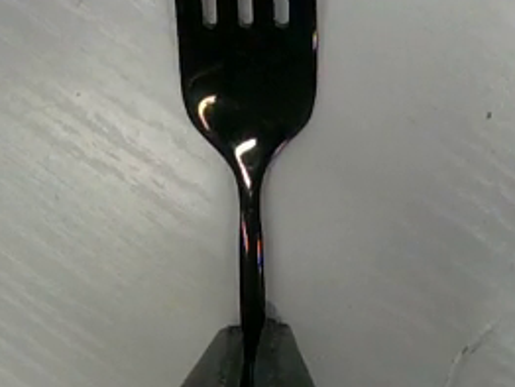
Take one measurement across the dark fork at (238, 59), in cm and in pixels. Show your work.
Actual size ≈ 2.3 cm
Edge pixels: (180, 64), (316, 54)
Size in pixels = √((316 - 180)² + (64 - 54)²) = 136 px
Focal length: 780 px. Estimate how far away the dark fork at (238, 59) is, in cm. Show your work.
Depth = focal length · actual size / size in pixels = 780 · 2.3 / 136 = 13.2 cm
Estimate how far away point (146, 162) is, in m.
0.137
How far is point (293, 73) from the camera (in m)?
0.130
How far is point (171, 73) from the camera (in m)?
0.132
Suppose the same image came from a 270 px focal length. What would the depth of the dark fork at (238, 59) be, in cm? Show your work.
Depth = focal length · actual size / size in pixels = 270 · 2.3 / 136 = 4.6 cm
